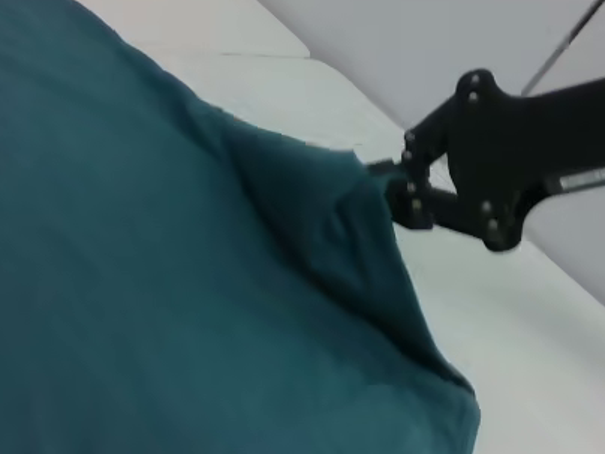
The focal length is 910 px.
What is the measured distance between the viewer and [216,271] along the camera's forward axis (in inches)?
18.38

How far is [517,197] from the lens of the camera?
45.6 centimetres

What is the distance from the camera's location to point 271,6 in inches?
36.72

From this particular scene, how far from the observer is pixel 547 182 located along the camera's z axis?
45.1 centimetres

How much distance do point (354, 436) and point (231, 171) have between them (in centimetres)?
20.3

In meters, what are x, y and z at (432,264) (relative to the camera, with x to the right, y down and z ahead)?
(0.093, 0.027, 0.657)

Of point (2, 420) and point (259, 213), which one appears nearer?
point (2, 420)

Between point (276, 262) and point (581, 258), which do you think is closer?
point (276, 262)

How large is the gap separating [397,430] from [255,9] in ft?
1.800

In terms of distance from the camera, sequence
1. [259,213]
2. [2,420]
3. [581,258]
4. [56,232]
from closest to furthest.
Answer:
[2,420], [56,232], [259,213], [581,258]

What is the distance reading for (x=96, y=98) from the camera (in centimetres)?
54.0

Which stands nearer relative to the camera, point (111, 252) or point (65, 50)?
point (111, 252)

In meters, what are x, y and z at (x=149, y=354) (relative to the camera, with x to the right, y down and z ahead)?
(-0.065, 0.054, 0.384)

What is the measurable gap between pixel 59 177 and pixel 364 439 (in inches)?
7.70

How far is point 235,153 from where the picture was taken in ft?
1.846

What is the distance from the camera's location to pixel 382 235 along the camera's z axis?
0.502 m

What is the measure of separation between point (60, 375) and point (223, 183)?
0.225 metres

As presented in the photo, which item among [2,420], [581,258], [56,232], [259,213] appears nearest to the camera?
[2,420]

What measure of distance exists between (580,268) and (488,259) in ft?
0.450

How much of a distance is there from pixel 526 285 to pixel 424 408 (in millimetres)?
283

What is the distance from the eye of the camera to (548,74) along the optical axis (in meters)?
0.808

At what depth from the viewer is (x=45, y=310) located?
36.7 cm

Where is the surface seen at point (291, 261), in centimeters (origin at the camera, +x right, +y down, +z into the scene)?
(-0.6, 2.0, 52.1)
